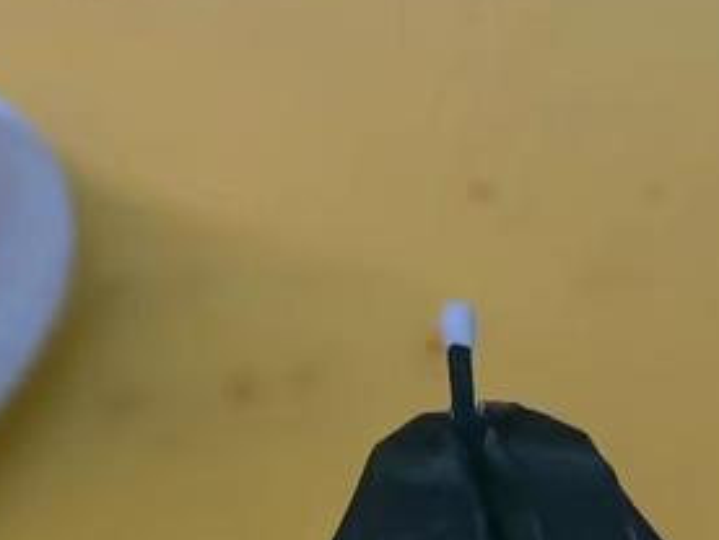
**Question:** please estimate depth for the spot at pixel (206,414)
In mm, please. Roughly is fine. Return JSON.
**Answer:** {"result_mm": 151}

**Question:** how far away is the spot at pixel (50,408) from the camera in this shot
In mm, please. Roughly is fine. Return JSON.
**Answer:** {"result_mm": 153}

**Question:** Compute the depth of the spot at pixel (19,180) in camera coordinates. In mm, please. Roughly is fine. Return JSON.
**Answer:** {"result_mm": 169}

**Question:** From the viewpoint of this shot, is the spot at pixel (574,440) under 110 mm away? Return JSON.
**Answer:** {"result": true}

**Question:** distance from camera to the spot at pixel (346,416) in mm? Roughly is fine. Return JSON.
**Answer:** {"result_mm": 150}

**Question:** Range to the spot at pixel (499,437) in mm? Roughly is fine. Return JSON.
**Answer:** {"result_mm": 82}

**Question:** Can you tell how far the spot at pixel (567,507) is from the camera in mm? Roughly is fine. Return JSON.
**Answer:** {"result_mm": 72}

